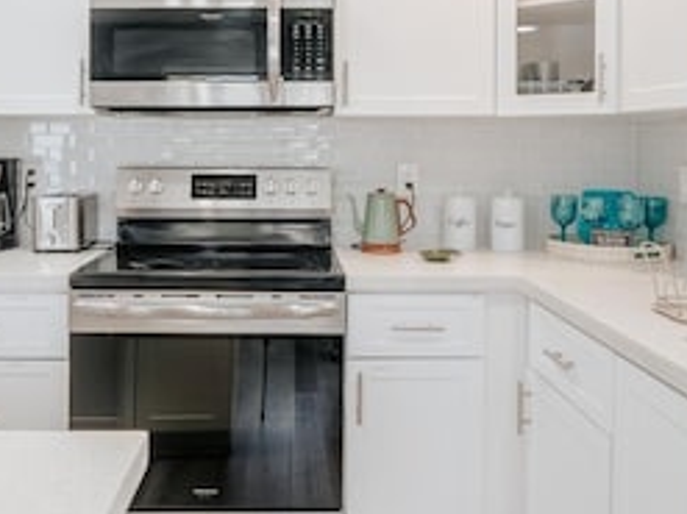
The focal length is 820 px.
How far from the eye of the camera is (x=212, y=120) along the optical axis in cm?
279

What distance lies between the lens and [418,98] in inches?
102

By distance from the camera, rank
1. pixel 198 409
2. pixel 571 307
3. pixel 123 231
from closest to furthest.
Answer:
pixel 571 307, pixel 198 409, pixel 123 231

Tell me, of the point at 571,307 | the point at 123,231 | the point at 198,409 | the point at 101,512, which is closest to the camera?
the point at 101,512

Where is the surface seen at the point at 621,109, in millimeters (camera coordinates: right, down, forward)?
(774, -419, 2279)

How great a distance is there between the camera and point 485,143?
2.88m

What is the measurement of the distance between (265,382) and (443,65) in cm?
113

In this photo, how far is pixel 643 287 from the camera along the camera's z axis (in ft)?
6.98

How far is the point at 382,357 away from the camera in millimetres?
2339

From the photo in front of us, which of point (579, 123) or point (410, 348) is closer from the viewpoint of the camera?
point (410, 348)

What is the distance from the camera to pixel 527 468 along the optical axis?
2.37 meters

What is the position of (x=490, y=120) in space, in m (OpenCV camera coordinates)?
(0.51, -0.49, 2.86)

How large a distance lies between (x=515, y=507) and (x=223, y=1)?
1693 mm

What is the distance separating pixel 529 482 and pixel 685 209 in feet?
3.16

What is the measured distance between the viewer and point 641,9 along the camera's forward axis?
212 cm

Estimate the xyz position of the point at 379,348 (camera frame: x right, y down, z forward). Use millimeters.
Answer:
(96, 241, 2336)

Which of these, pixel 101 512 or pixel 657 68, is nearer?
pixel 101 512

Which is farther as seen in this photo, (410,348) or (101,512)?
(410,348)

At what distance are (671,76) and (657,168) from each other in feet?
2.74

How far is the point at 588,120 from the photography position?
9.44 ft

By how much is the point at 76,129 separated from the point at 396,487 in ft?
5.15

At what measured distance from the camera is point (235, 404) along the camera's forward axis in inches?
89.8

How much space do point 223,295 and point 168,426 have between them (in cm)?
38
